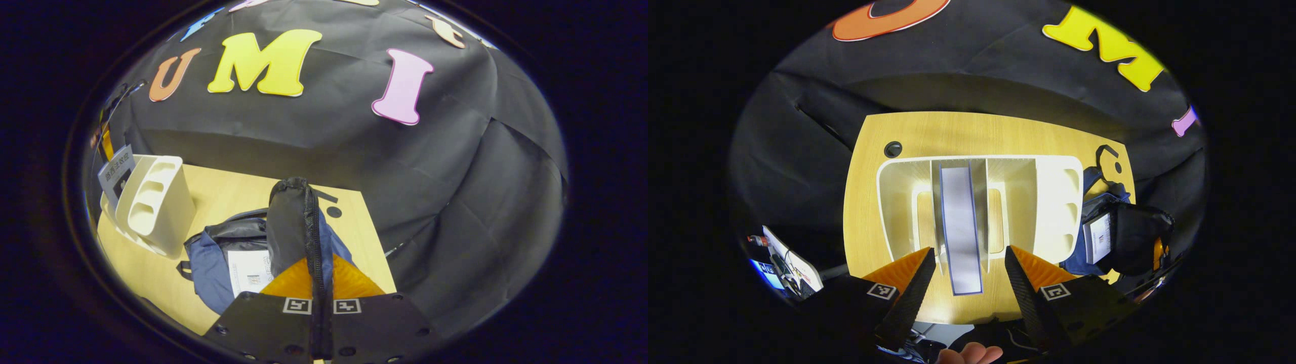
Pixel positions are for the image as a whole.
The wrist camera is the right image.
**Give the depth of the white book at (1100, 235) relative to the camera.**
35.3 centimeters or so.

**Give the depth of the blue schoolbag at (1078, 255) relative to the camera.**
35.8 centimeters or so.

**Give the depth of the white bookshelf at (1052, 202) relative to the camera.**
23.8 centimeters or so.

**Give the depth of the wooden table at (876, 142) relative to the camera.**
39.2 centimeters or so.

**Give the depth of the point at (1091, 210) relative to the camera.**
35.0 centimeters or so.

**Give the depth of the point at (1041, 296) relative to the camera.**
5.9 centimeters or so.

